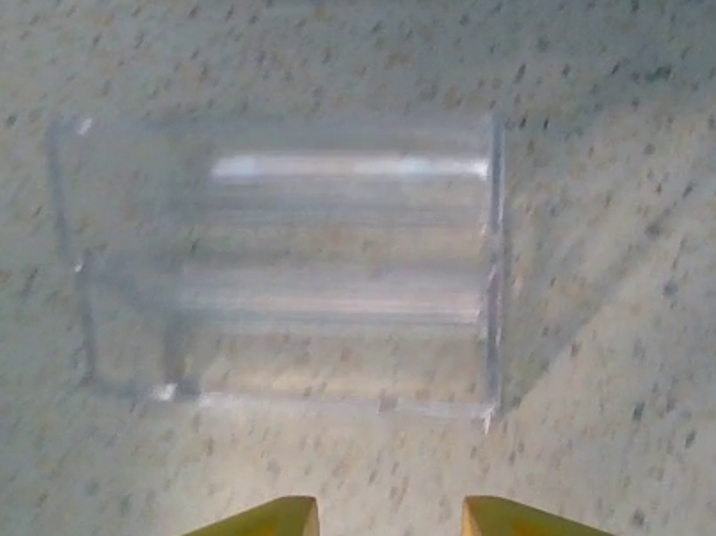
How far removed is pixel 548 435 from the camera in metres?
0.202

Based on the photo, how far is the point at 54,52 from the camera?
228 millimetres

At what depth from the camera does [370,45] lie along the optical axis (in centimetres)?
20.9

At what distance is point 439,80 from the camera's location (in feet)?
0.673

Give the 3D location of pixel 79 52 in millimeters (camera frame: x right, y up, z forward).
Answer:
(-90, 70, 227)

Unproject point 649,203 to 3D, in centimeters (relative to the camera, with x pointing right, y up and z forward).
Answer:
(8.3, 1.8, 19.5)

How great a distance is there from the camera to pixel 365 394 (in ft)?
0.697

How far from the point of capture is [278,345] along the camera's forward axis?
217 mm

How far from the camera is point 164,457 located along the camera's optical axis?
0.226 meters

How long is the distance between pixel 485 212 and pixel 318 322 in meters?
0.060

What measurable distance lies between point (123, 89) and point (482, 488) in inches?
6.59

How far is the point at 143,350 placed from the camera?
226 mm

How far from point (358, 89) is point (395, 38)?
0.74 inches

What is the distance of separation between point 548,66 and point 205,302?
0.413 ft

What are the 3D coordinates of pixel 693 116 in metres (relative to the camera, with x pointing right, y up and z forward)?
(0.095, 0.043, 0.192)

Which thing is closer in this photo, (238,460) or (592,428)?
(592,428)

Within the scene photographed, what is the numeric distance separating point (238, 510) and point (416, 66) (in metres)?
0.148

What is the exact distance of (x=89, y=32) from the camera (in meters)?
0.226

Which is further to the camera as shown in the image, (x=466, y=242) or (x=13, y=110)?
(x=13, y=110)

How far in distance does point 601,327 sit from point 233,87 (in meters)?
0.132

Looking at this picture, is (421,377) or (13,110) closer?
(421,377)
